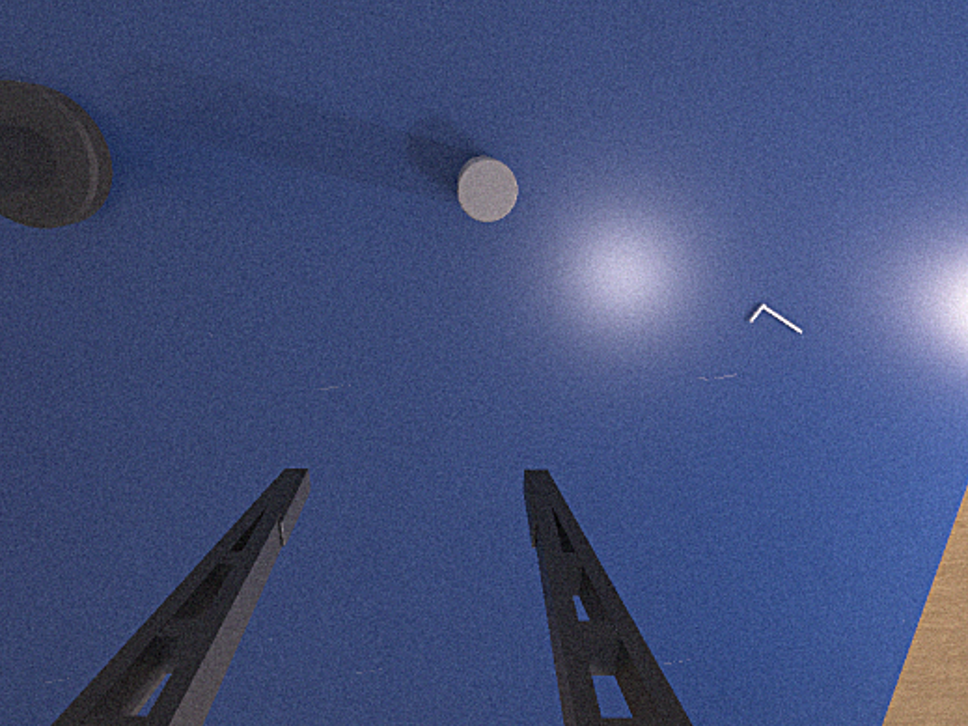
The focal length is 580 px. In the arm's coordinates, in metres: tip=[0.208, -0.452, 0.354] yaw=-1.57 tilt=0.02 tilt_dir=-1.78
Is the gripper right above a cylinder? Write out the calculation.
Cylinder: at (485, 189)
Where the gripper would land: (445, 232)
Gap right in the picture ≈ 0.025 m
Gap up in the picture ≈ 0.035 m
Picture right, in the arm's axes = (cos(yaw), sin(yaw)) = (cos(-1.57), sin(-1.57)) = (0.001, -1.000)
Picture up, in the arm's axes = (-sin(yaw), cos(yaw)) = (1.000, 0.001)
Move = gap right × picture right + gap up × picture up = 0.025 × (0.001, -1.000) + 0.035 × (1.000, 0.001) = (0.035, -0.025) m
Goal = tip + move = (0.208, -0.452) + (0.035, -0.025) = (0.243, -0.477) m
Length of the move = √(0.035² + (-0.025)²) = 0.043 m
Lined up (within 0.02 m)? 0.043 ≥ 0.02, so no
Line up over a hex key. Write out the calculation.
Hex key: at (774, 316)
Where the gripper would land: (445, 232)
Gap right in the picture ≈ 0.250 m
Gap up in the picture ≈ -0.061 m
Picture right, in the arm's axes = (cos(yaw), sin(yaw)) = (cos(-1.57), sin(-1.57)) = (0.001, -1.000)
Picture up, in the arm's axes = (-sin(yaw), cos(yaw)) = (1.000, 0.001)
Move = gap right × picture right + gap up × picture up = 0.250 × (0.001, -1.000) + (-0.061) × (1.000, 0.001) = (-0.061, -0.250) m
Goal = tip + move = (0.208, -0.452) + (-0.061, -0.250) = (0.147, -0.702) m
Length of the move = √((-0.061)² + (-0.250)²) = 0.257 m
Already lined up (within 0.02 m)? 0.257 ≥ 0.02, so no
